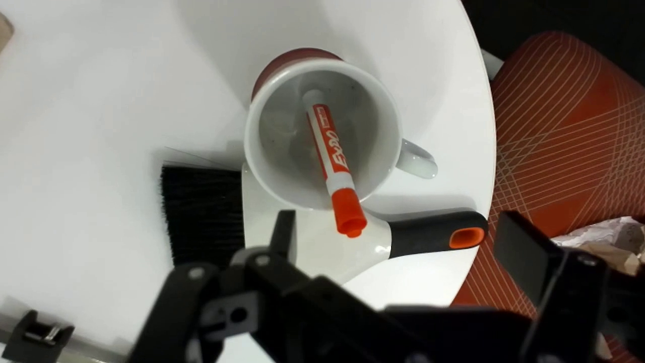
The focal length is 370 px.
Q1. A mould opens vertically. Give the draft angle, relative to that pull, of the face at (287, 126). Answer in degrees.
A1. 84

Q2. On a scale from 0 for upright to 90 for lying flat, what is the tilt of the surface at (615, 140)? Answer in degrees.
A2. 84

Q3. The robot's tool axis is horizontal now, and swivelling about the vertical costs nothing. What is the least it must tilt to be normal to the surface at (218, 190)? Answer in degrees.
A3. 80

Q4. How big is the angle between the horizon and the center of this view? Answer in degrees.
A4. 63

